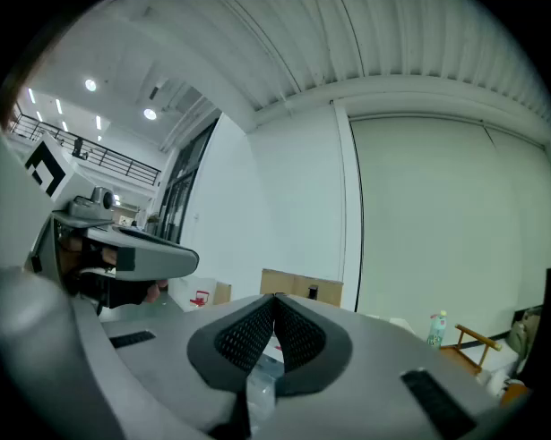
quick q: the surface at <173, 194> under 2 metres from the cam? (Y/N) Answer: N
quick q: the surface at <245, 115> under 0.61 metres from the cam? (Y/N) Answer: N
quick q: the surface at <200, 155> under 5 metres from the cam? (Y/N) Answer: Y
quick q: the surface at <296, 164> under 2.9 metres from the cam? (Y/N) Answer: Y
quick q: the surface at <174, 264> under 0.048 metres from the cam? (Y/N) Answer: N
